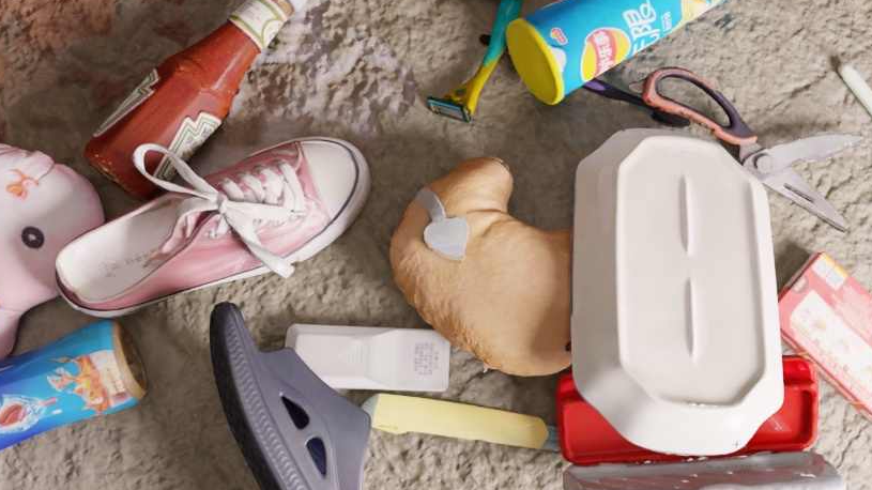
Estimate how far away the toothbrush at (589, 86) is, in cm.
81.5
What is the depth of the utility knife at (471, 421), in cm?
76.0
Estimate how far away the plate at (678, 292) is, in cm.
72.4
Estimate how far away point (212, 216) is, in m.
0.662
